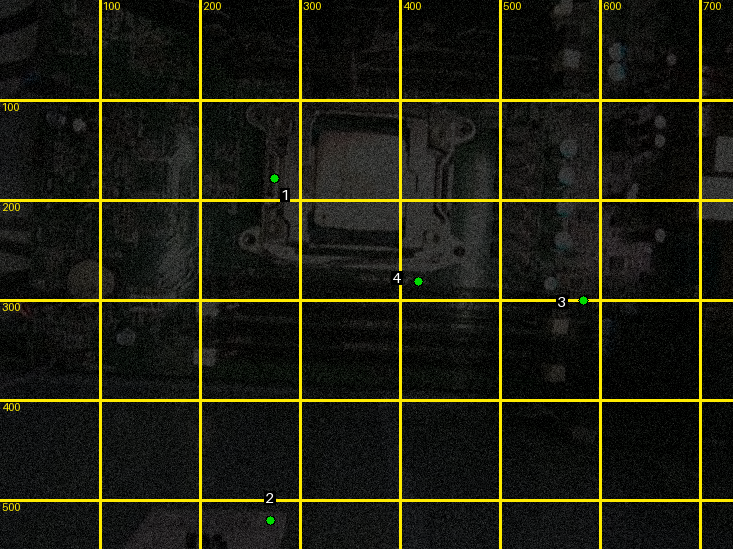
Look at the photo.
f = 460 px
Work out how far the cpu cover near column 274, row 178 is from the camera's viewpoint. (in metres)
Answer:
0.196 m
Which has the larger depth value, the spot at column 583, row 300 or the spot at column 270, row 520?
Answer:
the spot at column 583, row 300
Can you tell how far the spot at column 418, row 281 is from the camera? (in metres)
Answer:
0.205 m
